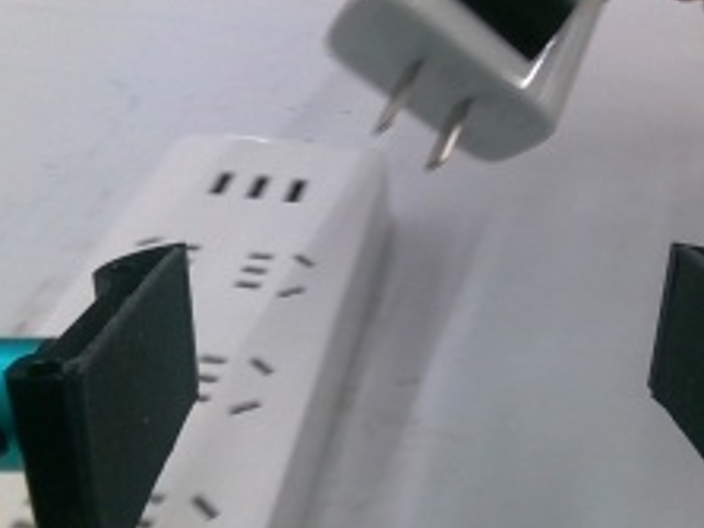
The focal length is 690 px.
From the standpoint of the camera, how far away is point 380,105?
0.339 metres

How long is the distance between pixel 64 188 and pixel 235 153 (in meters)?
0.092

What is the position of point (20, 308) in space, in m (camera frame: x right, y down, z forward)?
(-0.122, 0.016, 0.253)

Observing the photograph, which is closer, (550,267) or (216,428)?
(216,428)

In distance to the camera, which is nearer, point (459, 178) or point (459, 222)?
point (459, 222)

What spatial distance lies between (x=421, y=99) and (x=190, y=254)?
0.111 metres

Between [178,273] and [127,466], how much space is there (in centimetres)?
3.1

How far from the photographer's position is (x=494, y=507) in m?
0.186

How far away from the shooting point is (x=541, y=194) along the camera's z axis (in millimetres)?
284

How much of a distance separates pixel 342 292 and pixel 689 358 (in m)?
0.123

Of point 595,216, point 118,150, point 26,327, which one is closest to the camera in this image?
point 26,327

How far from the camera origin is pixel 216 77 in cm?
36.8

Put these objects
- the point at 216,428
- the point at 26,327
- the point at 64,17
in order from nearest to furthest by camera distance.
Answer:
the point at 216,428, the point at 26,327, the point at 64,17

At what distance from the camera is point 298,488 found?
0.584 ft

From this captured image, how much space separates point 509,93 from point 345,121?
20.6 cm

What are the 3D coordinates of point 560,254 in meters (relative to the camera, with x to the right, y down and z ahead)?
(0.079, -0.003, 0.257)

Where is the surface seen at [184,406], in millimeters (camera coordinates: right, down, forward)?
(-26, 22, 106)

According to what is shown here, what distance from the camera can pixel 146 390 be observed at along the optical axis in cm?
8.9

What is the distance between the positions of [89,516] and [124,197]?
0.240 metres

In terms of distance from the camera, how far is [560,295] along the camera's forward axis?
242 millimetres

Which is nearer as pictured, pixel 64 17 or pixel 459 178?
pixel 459 178

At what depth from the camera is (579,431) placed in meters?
0.202

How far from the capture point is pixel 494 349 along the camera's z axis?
226mm
